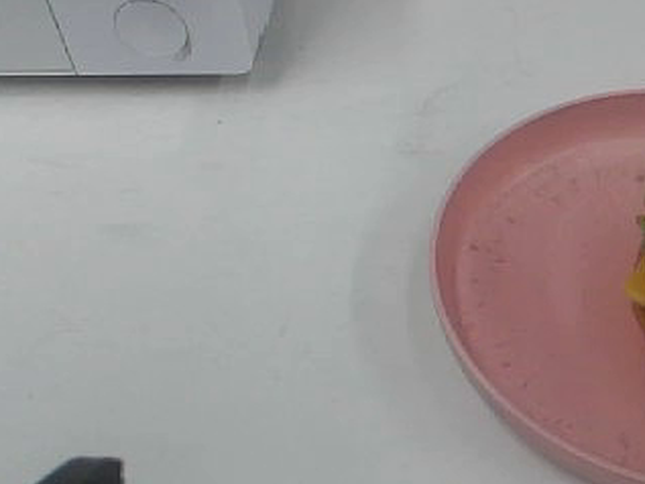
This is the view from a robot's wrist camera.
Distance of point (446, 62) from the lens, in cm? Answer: 54.5
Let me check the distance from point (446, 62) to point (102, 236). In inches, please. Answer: 7.9
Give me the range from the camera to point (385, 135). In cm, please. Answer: 51.3
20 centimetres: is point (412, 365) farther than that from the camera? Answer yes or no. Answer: yes
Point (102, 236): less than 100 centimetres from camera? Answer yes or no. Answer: yes
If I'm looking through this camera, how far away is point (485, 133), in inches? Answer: 19.9
